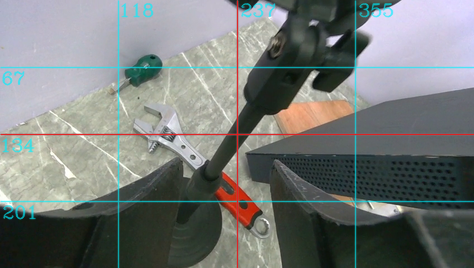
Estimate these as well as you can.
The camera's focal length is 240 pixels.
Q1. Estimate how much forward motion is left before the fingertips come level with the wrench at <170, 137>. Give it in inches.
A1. 5.3 inches

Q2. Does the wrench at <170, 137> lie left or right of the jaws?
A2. left

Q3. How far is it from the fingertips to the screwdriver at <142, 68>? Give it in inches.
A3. 11.4 inches

